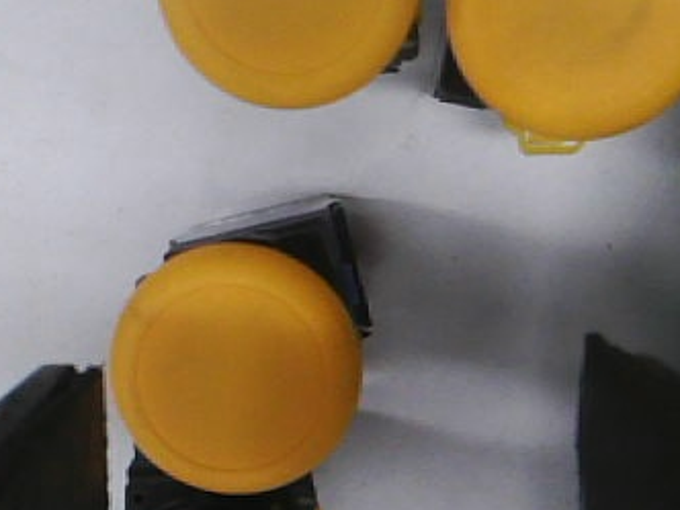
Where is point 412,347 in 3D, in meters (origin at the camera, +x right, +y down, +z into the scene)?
(0.016, 0.021, 0.228)

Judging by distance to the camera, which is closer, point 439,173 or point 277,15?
point 277,15

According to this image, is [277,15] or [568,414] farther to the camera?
[568,414]

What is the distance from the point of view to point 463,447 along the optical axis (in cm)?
23.2

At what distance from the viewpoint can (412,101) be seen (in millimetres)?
218

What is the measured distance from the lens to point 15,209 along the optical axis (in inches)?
8.90

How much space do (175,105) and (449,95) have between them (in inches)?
2.56

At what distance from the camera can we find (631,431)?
10.8 centimetres

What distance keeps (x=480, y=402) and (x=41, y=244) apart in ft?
0.345

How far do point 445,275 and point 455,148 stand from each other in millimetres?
29

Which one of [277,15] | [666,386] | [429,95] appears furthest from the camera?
[429,95]

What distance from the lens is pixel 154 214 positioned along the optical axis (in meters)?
0.225

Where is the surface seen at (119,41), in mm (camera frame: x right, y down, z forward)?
(-48, -47, 219)

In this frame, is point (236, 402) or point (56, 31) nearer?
point (236, 402)

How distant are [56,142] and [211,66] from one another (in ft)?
0.292

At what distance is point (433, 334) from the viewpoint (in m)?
0.227

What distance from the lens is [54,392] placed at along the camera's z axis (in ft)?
0.359

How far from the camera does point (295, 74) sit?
0.475 ft

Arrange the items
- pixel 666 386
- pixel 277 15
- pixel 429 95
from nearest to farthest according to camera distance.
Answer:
pixel 666 386, pixel 277 15, pixel 429 95

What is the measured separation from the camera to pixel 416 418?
231 millimetres

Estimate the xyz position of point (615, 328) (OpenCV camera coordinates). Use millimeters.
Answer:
(61, 16, 226)

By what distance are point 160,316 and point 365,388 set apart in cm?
8.8
